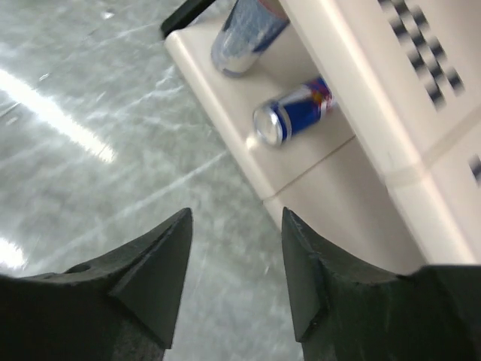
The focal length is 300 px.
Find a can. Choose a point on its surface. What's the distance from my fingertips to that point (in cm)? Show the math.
Where the fingertips would meet: pixel (235, 216), depth ≈ 14.9 cm
Can: pixel (284, 116), depth ≈ 33.2 cm
Ahead = object depth - fingertip depth = 33.2 - 14.9 = 18.3 cm
Right of the fingertips ≈ 4.8 cm
Down from the fingertips ≈ -8.9 cm
Total distance = √(ahead² + right² + down²) = √(18.3² + 4.8² + (-8.9)²) = 20.9 cm
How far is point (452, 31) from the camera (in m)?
0.21
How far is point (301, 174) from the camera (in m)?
0.39
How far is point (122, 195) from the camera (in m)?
0.33
